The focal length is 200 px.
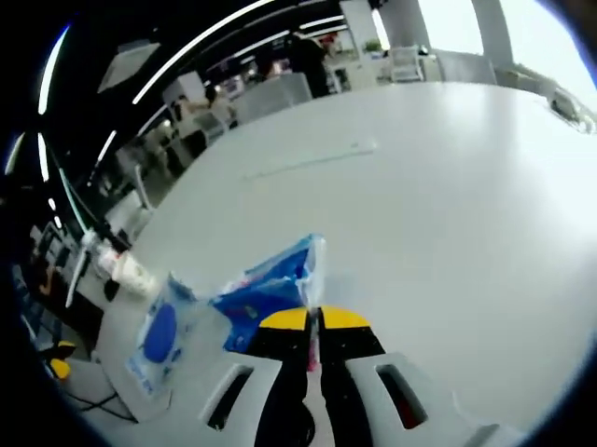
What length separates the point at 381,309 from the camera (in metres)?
0.157

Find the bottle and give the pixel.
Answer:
(133,275)

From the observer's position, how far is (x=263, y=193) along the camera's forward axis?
359mm

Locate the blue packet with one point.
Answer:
[270, 289]

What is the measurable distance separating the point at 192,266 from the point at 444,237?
36.6 centimetres

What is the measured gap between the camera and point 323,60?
6.382 feet

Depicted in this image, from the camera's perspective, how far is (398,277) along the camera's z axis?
0.566 feet

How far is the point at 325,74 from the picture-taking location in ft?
6.813

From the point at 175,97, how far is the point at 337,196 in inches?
168.33

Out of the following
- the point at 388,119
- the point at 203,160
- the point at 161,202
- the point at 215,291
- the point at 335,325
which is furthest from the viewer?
the point at 203,160

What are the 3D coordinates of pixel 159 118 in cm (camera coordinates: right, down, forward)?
(-314.3, -213.8, 294.7)

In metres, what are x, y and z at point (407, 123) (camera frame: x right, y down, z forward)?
(0.230, -0.220, 0.378)

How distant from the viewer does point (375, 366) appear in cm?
5.0

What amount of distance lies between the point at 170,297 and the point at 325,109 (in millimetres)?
699

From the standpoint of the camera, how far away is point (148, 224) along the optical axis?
1.713 ft

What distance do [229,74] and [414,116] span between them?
355.7cm

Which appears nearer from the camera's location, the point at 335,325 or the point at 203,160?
the point at 335,325

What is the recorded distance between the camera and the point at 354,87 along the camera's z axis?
2.391m

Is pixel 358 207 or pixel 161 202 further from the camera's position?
pixel 161 202
